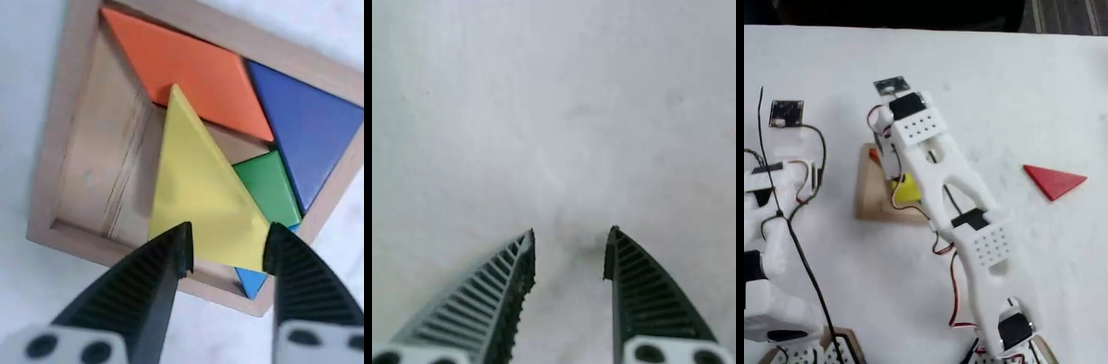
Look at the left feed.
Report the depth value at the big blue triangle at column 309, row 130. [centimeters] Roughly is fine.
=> 13
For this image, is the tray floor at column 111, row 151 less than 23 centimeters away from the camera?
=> yes
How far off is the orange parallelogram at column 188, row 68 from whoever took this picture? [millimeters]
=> 121
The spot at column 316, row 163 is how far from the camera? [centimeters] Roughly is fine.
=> 13
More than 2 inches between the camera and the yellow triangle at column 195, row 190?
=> yes
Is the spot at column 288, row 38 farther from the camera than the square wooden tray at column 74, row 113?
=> no
